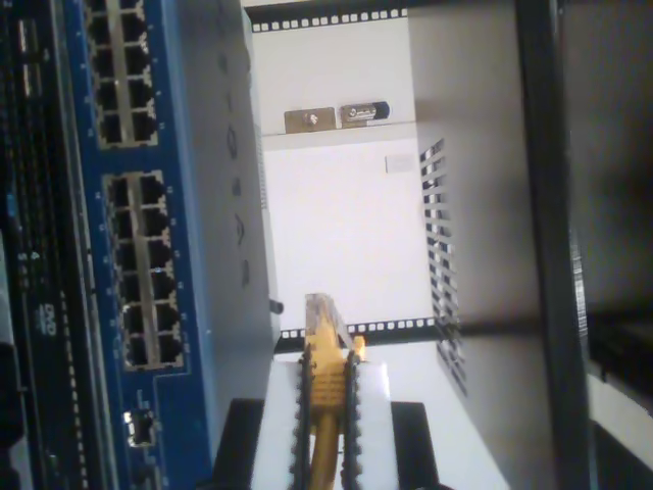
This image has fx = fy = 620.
measured depth of the port at 139,421: 27.3 centimeters
the port at 139,421 span: 1.6 centimeters
object width the port at 139,421: 1.1 centimeters
